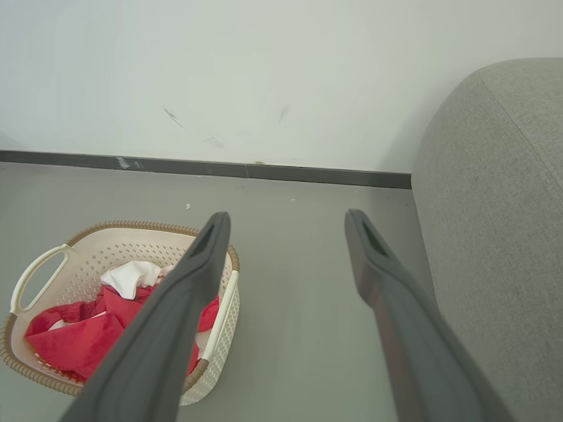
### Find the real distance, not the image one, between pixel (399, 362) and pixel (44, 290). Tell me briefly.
503 mm

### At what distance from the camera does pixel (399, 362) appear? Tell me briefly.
Close to 63 mm.

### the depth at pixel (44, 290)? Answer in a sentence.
Its depth is about 396 mm.

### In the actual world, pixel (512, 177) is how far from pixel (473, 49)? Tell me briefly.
Straight line: 285 mm.

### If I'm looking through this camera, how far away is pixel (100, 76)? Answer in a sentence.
It's roughly 577 mm from the lens.

